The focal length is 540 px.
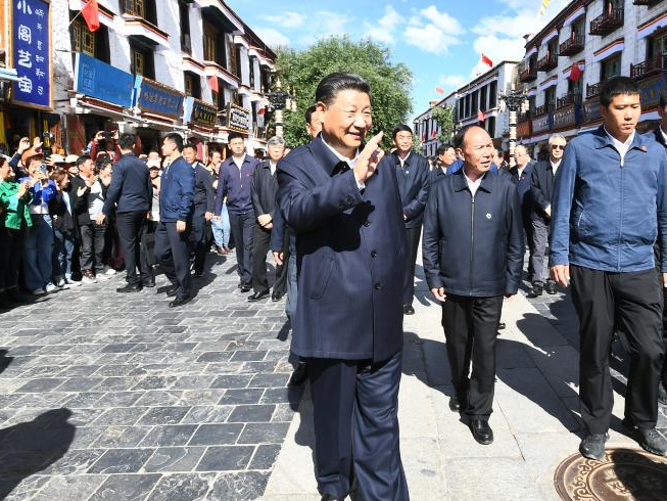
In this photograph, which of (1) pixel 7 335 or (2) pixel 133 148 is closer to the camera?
(1) pixel 7 335

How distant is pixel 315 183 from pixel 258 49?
1639 inches

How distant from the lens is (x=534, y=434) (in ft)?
11.6

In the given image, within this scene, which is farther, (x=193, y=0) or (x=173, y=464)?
(x=193, y=0)

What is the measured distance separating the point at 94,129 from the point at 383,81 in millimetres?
18356

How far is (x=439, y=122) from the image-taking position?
6658 centimetres

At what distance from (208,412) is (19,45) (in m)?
12.8

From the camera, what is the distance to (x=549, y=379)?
4443 mm

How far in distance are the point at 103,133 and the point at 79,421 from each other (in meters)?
15.1

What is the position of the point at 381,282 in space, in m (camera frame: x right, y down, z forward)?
(0.22, 0.14, 2.45)

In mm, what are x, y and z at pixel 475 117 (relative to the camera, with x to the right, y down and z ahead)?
(14136, -13261, 52321)

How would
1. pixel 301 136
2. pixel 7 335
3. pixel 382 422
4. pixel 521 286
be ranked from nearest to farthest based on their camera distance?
pixel 382 422 < pixel 7 335 < pixel 521 286 < pixel 301 136

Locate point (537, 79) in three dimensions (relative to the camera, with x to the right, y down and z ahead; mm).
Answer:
(14666, -12279, 37424)

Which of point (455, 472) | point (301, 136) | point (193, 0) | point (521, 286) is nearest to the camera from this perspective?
point (455, 472)

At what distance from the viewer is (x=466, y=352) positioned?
3.82 meters

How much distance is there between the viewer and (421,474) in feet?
10.2

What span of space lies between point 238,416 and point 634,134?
333cm

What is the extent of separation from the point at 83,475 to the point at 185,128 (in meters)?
23.2

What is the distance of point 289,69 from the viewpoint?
33.4 meters

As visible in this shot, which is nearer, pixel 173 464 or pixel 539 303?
pixel 173 464

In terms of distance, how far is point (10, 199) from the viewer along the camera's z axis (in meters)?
7.42

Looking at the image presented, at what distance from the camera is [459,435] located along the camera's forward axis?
3.58m

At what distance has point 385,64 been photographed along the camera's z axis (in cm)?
3346
